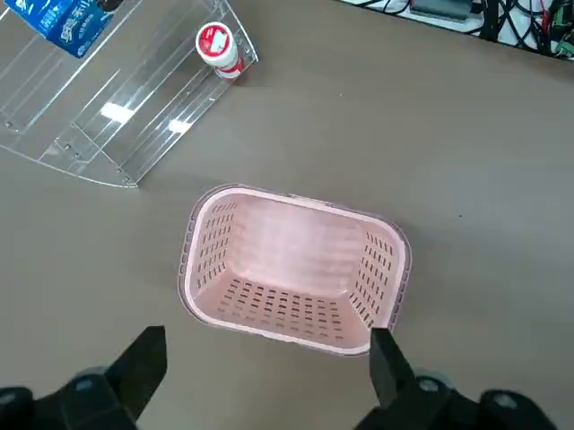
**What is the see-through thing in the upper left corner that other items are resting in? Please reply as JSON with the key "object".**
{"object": "clear plastic tray"}

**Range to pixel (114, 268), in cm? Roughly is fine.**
65cm

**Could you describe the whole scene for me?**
A pink plastic basket with slotted sides sits empty on a plain grey-brown surface, with two black gripper fingers reaching in from the bottom edge. At the upper left is a clear plastic tray holding a blue packet and a small white bottle with a red and white lid. Some wires and electronic parts are visible in the top right corner.

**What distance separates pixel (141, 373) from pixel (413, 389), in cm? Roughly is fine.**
9cm

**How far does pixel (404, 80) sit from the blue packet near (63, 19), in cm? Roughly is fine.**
50cm

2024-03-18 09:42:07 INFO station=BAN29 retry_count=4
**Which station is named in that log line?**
The station in the log line is BAN29.

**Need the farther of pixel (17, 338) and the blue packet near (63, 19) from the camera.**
pixel (17, 338)

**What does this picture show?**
It shows a robot gripper's view of an empty pink basket on a plain surface, with a clear tray of small items and some electronics near the edges.

